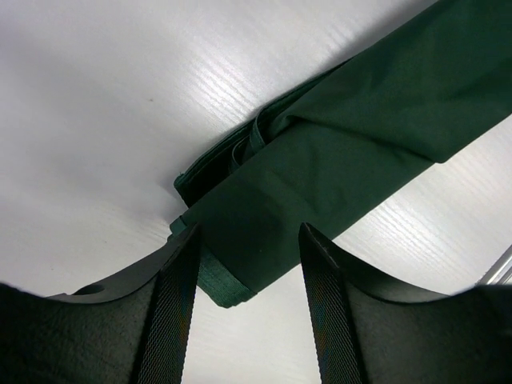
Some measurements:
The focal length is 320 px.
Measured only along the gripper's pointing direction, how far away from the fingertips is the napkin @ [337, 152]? 40 mm.
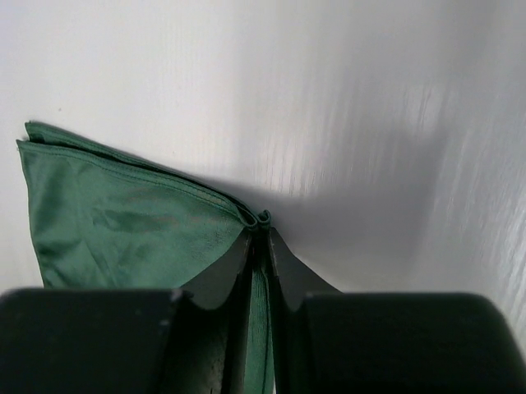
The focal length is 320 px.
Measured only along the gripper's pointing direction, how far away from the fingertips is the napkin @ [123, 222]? 35 mm.
